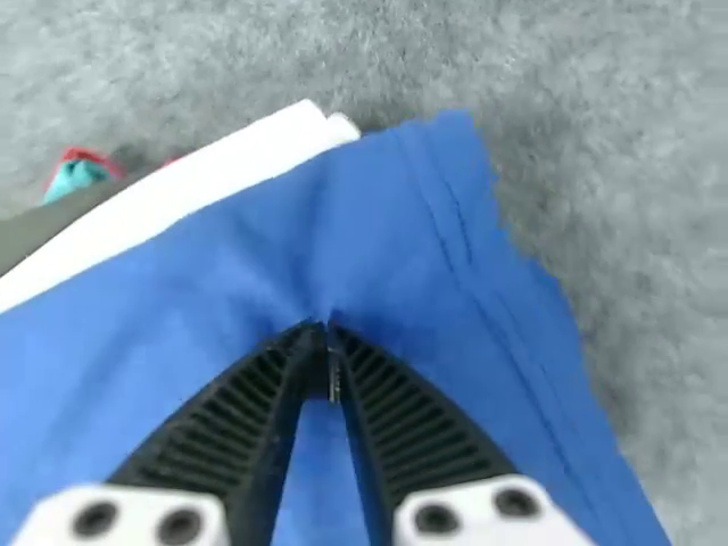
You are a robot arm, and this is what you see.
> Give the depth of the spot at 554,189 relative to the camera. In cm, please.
Close to 16.3 cm.
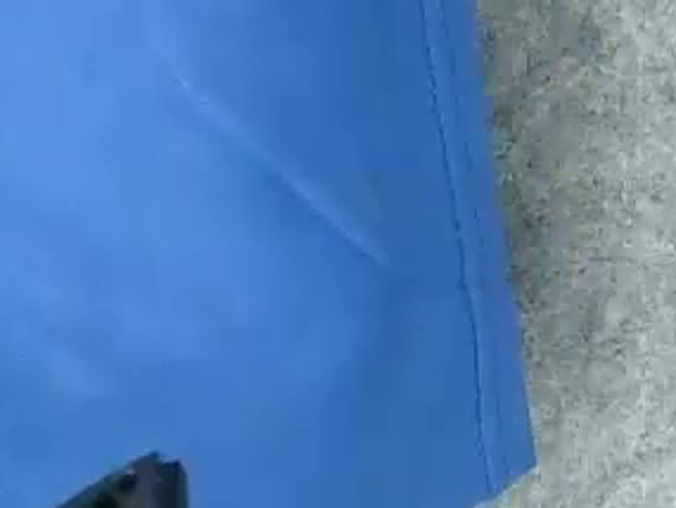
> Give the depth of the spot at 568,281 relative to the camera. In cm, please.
Close to 25.2 cm.
